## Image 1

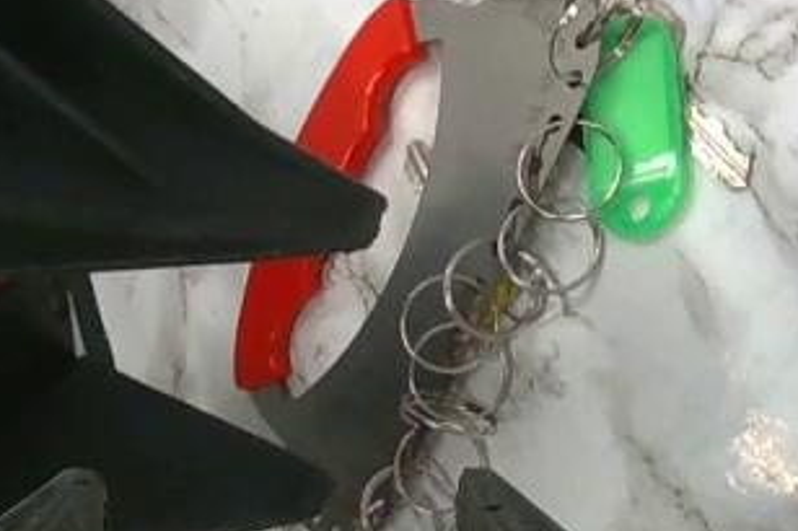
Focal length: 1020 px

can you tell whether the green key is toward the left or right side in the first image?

right

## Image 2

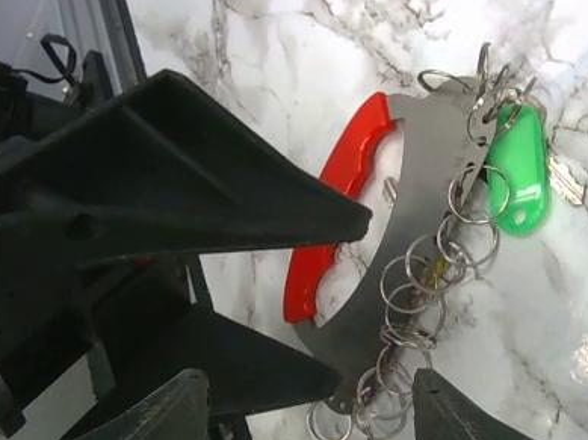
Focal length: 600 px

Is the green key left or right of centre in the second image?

right

